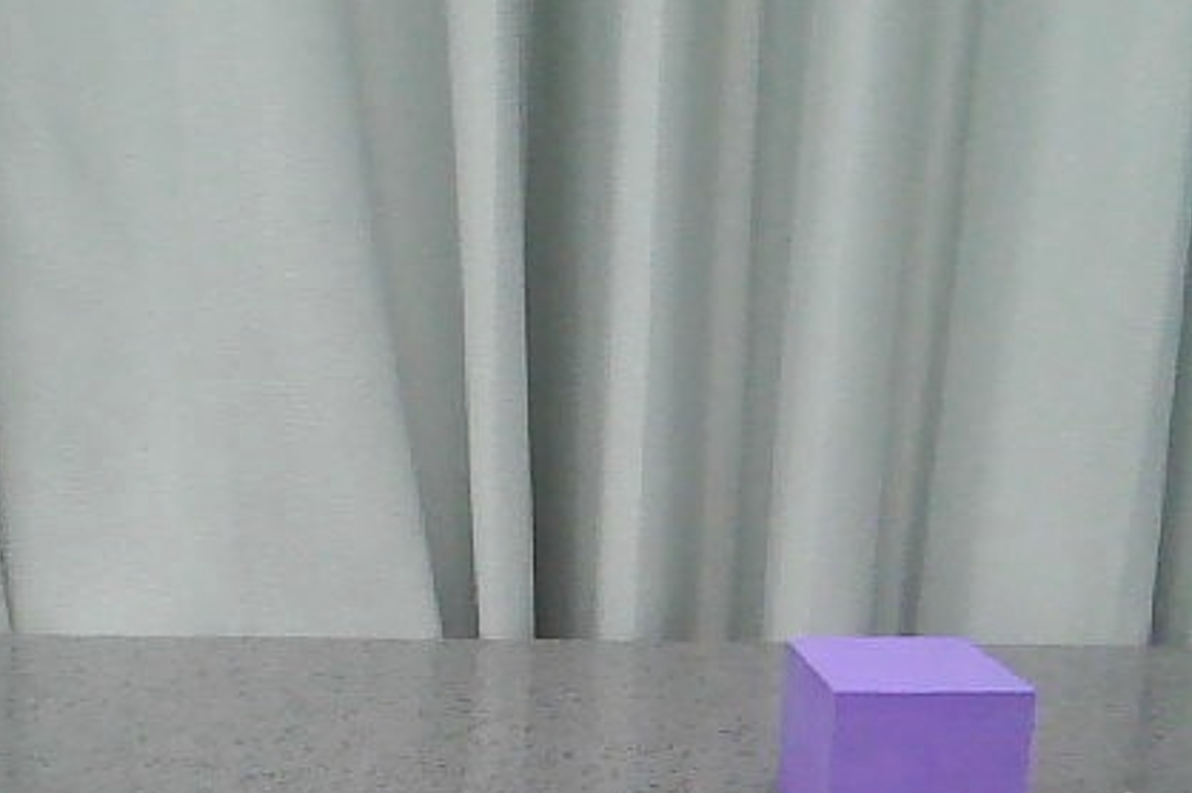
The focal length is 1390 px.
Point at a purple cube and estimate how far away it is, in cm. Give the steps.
Location: (905, 731)
Endpoints: (782, 758), (1030, 758)
Size in the image = 1030 - 782 = 248 px
Actual size ≈ 7.9 cm
Distance from the camera = focal length · actual size / size in the image = 1390 · 7.9 / 248 = 44.3 cm
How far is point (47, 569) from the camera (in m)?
0.66
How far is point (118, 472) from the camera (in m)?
0.65
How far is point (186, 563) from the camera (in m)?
0.66
